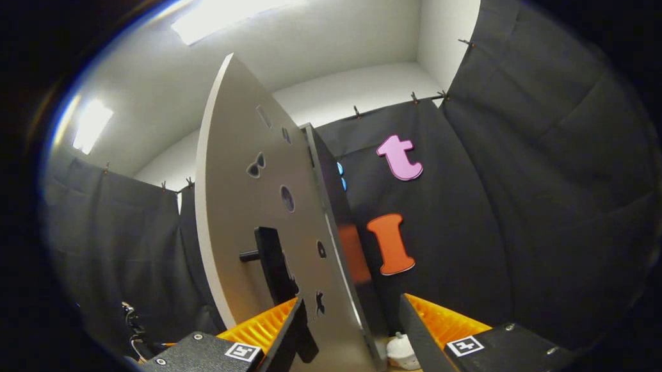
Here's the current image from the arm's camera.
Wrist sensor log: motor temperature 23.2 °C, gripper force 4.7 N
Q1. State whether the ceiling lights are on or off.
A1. On

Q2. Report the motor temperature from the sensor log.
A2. 23.2 °C

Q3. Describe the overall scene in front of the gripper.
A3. A pale panel that looks like a cabinet or fridge door stands at an angle in front of a two-fingered gripper with orange pads, with a black handle-like part and several small stickers or magnets on it. Behind it, dark curtains hang from clips, with a pink letter t and an orange letter-like shape on them. Bright ceiling lights are visible above.

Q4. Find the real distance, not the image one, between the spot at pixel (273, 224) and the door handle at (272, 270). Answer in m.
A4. approximately 0.079 m

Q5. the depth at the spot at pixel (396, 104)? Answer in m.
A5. approximately 0.826 m

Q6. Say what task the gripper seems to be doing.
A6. Apparently opening or closing a door

